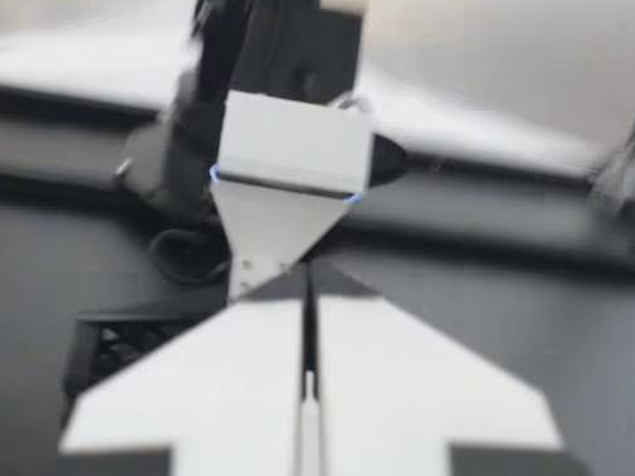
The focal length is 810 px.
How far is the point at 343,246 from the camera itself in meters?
0.619

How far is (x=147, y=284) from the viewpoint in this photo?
52.9cm

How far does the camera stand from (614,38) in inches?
28.88

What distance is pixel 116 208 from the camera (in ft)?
1.986

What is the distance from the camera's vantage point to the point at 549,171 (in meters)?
0.770

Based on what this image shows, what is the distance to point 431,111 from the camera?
31.53 inches

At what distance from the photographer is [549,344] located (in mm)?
553

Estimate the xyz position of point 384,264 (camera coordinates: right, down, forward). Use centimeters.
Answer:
(5.0, 2.0, 60.9)

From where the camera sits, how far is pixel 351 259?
23.79 inches

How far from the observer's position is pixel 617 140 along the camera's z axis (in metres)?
0.773

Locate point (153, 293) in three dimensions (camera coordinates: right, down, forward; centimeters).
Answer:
(-10.6, 3.6, 52.1)

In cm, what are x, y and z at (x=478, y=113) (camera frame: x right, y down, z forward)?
(15.7, -12.2, 79.9)
